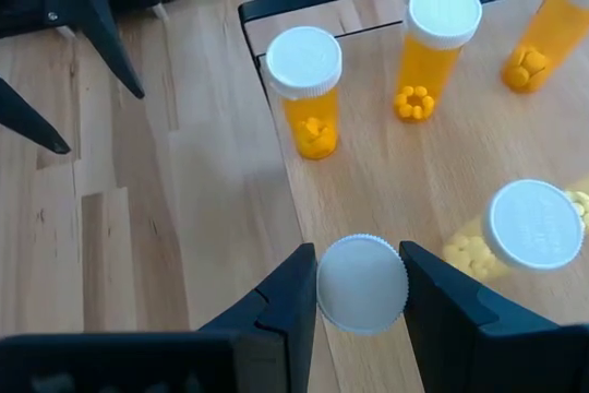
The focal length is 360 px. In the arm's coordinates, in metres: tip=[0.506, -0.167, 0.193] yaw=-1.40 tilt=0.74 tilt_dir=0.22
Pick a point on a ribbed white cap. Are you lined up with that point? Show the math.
Ribbed white cap: pixel (362, 281)
Where the gripper would land if lowered straight down: (361, 257)
Offset right in the image: about -0.001 m
Offset up in the image: about -0.009 m
Image right, in the arm's axes = (cos(yaw), sin(yaw)) = (cos(-1.40), sin(-1.40)) = (0.170, -0.985)
Image up, in the arm's axes = (-sin(yaw), cos(yaw)) = (0.985, 0.170)
Move = offset right * image right + offset up * image up = -0.001 * (0.170, -0.985) + (-0.009) * (0.985, 0.170) = (-0.009, -0.001) m
Goal = tip + move = (0.506, -0.167) + (-0.009, -0.001) = (0.497, -0.168) m
Length of the move = sqrt((-0.009)^2 + (-0.001)^2) = 0.009 m
Lined up (within 0.02 m)? 0.009 < 0.02, so yes
